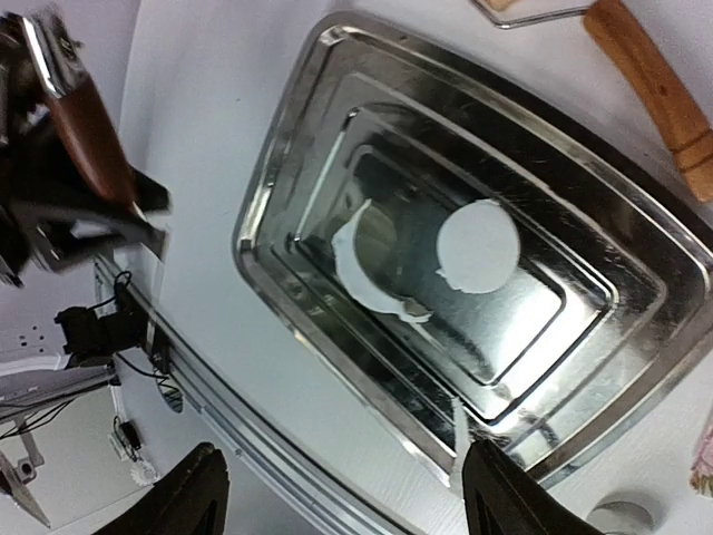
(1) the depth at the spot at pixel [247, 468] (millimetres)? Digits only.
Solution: 450
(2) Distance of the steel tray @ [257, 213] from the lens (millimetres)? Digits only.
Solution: 347
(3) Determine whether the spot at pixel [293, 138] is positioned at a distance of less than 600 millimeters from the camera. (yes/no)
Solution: Yes.
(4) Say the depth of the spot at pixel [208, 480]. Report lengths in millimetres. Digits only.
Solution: 72
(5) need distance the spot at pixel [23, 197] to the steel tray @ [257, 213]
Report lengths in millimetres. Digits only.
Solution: 222
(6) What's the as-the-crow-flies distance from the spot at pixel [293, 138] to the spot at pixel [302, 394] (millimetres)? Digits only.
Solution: 239
